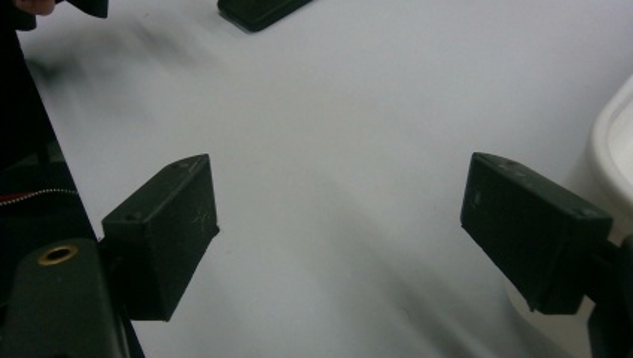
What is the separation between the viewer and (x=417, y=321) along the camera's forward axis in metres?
0.138

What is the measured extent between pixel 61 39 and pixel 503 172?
18.48 inches

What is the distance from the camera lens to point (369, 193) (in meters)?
0.180

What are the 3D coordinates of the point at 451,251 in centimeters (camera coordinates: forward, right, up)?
(15.2, 6.4, -3.4)

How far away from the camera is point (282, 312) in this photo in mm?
150

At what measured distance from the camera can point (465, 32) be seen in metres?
0.249

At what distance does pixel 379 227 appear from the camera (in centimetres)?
16.7

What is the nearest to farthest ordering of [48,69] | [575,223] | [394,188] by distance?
[575,223], [394,188], [48,69]

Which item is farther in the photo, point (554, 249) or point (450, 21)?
point (450, 21)

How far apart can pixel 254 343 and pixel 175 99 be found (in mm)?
203

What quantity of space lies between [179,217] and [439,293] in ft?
0.381

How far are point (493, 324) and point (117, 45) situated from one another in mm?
401

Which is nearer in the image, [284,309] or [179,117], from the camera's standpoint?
[284,309]

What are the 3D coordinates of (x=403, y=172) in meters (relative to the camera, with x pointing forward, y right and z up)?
(0.183, 0.050, 0.004)

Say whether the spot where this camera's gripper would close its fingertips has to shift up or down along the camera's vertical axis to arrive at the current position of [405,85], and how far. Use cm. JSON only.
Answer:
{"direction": "up", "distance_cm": 7.1}

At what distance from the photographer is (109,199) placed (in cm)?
21.3

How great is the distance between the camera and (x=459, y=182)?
17.3cm

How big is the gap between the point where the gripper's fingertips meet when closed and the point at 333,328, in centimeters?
6.7

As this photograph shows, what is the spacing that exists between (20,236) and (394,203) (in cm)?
24.0

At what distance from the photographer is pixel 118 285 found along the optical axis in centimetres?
6.8

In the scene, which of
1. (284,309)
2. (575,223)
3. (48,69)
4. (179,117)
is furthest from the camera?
(48,69)

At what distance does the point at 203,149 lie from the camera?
224mm

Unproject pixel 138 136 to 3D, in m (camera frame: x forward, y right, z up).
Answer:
(0.245, -0.135, 0.032)

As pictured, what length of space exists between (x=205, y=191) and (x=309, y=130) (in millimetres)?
130

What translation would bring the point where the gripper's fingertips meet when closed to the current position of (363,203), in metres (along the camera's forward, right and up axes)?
(0.064, 0.017, -0.007)

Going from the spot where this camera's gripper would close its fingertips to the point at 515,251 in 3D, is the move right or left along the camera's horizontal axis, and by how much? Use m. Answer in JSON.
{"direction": "right", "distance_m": 0.041}
